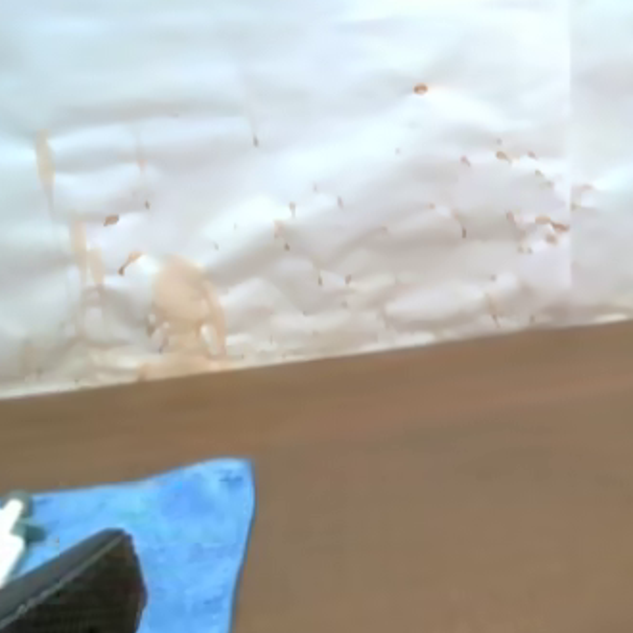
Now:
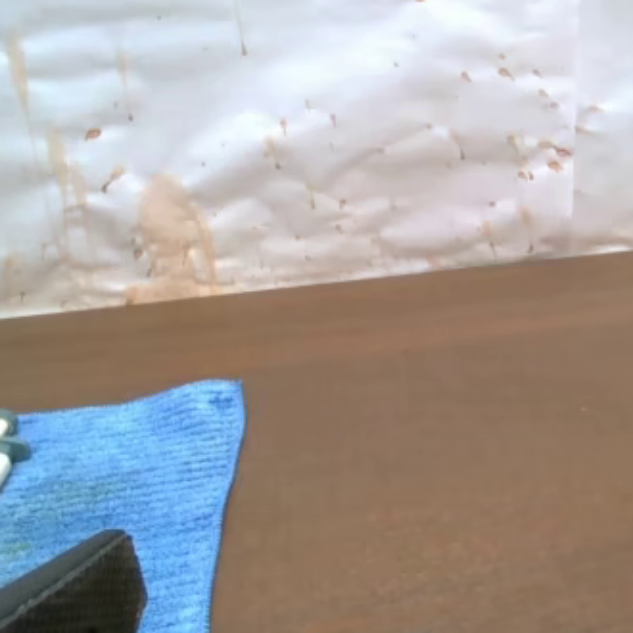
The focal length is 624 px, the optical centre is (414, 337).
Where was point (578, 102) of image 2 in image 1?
[572, 181]
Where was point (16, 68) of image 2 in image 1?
[43, 163]
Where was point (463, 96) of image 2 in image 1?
[463, 178]
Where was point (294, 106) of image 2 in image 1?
[302, 190]
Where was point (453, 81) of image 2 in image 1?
[453, 165]
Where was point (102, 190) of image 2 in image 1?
[119, 273]
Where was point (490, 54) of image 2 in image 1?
[487, 140]
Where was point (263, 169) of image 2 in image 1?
[273, 250]
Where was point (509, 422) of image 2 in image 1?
[513, 498]
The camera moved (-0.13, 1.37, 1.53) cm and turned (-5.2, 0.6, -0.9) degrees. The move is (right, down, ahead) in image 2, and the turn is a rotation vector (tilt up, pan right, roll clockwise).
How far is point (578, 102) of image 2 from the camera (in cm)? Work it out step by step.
In image 1: (572, 181)
Lens distortion: small
Without the rotation = (572, 181) rotated by (5.2, -0.6, 0.9) degrees = (572, 122)
Parallax in y = 122 - 102 = 20 px
Pixels from centre = 122 - 337 = -215 px
Depth = (focal length * move down - pixels from centre * move ahead) / parallax = (624 * 1.37 - (-215) * 1.53) / 20 = (854.88 - (-328.95)) / 20 = 1183.83 / 20 = 59.2 cm
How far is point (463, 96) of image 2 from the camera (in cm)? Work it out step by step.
In image 1: (463, 178)
Lens distortion: small
Without the rotation = (463, 178) rotated by (5.2, -0.6, 0.9) degrees = (461, 117)
Parallax in y = 117 - 96 = 21 px
Pixels from centre = 117 - 337 = -220 px
Depth = (focal length * move down - pixels from centre * move ahead) / parallax = (624 * 1.37 - (-220) * 1.53) / 21 = (854.88 - (-336.6)) / 21 = 1191.48 / 21 = 56.7 cm
